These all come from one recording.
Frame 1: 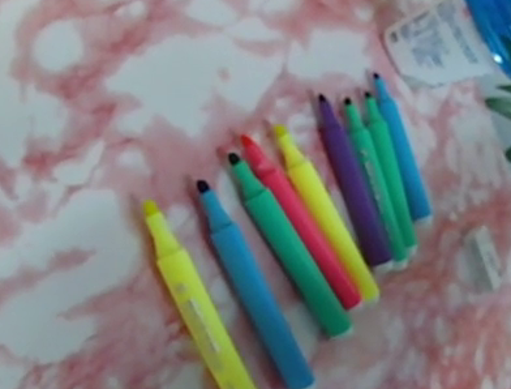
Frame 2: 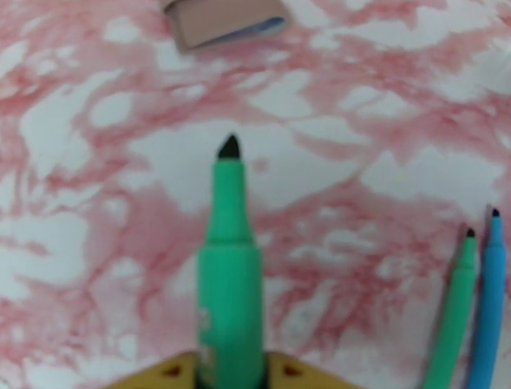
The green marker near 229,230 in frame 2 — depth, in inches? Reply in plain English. Depth: 3.1 inches.
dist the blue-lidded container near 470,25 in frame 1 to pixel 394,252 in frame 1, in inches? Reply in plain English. roughly 7.3 inches
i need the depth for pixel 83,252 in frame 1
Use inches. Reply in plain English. Looks like 9.0 inches.
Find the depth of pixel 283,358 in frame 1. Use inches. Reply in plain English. I'd say 10.8 inches.
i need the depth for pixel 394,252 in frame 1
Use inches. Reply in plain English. It's about 14.3 inches away.
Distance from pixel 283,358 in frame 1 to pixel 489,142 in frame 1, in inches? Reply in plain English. My estimate is 16.0 inches.
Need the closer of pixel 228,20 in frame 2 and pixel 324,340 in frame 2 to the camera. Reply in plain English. That's pixel 324,340 in frame 2.
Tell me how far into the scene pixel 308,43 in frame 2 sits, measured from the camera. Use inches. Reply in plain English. Pixel 308,43 in frame 2 sits about 9.2 inches away.
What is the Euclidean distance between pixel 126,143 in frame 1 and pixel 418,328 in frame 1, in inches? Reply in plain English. Just about 9.8 inches.
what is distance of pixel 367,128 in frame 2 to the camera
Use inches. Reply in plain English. Roughly 8.3 inches from the viewpoint.
